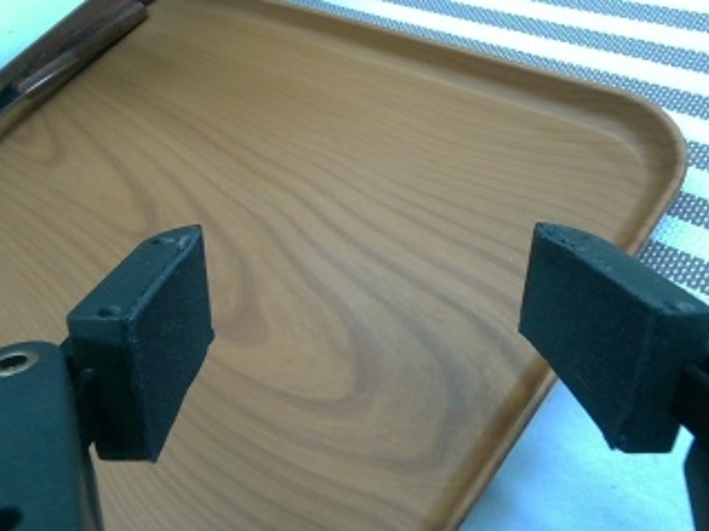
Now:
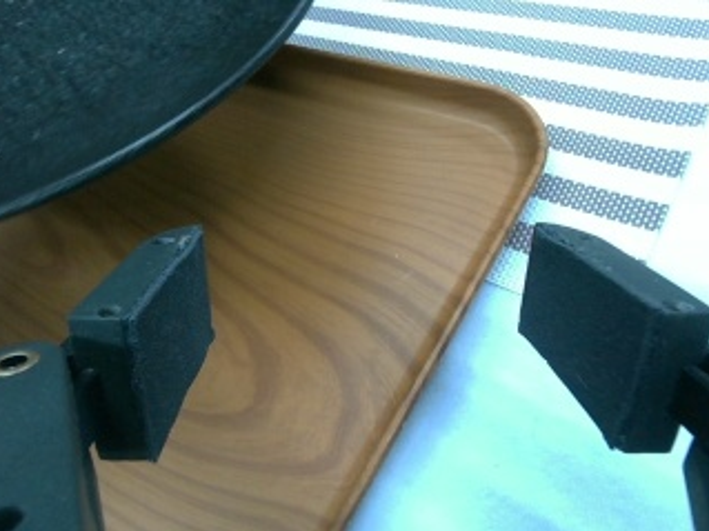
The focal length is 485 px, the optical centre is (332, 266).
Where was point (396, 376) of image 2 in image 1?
[507, 382]
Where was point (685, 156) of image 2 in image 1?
out of view
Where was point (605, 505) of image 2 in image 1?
out of view
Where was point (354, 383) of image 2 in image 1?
[461, 384]
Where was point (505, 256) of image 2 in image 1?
hidden
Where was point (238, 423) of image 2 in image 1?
[336, 410]
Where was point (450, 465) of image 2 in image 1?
[562, 481]
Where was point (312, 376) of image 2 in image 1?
[415, 372]
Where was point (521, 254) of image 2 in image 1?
hidden
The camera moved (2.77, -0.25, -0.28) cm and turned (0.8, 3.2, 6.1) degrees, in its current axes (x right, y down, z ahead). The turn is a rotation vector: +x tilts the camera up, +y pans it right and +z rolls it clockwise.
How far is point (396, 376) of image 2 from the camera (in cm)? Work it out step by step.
Same point in image 1: (507, 382)
Lens distortion: small
With the camera's turn undone = (507, 382) rotated by (-0.8, -3.2, -6.1) degrees = (489, 369)
Disparity in x = 489 - 396 = 93 px
Pixels from centre = 489 - 332 = 157 px
Depth = (focal length × move right - pixels from centre × move ahead) / disparity = (485 × 2.77 - 157 × (-0.28)) / 93 = (1343.45 - (-43.96)) / 93 = 1387.41 / 93 = 14.9 cm
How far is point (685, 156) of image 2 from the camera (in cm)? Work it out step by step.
Same point in image 1: out of view, so can't triangulate
Depth by eye ≈ 16.1 cm
